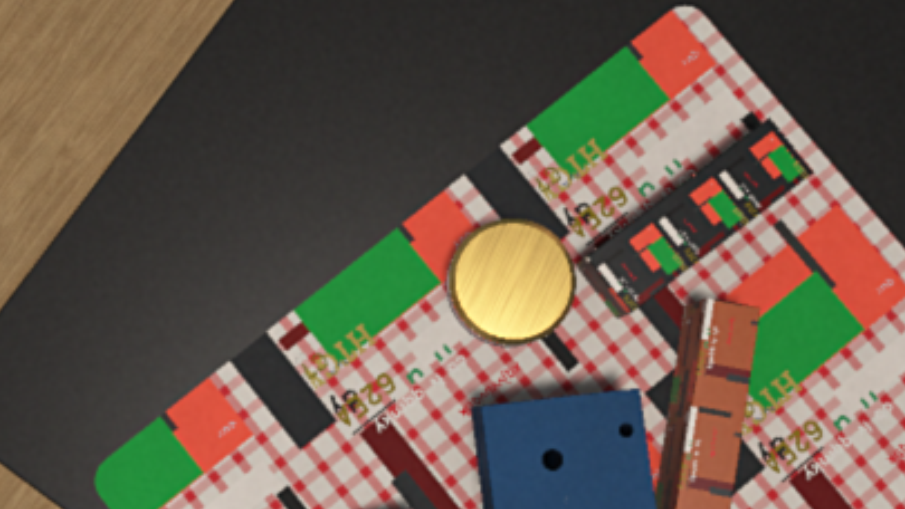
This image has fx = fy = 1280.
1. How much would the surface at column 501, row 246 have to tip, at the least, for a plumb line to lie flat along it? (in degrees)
Approx. 90°
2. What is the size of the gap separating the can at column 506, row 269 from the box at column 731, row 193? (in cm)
Approx. 0.7 cm
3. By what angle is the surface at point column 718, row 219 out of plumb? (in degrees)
Approx. 90°
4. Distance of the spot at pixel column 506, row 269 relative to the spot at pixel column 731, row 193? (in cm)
Approx. 15.7 cm
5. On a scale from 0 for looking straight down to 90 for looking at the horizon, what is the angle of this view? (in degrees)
Approx. 8°
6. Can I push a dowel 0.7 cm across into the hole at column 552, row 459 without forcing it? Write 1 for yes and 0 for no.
1
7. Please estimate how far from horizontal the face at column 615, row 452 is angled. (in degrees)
Approx. 0°
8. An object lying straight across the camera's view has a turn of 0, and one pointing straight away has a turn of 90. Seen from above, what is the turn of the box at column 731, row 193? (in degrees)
Approx. 38°
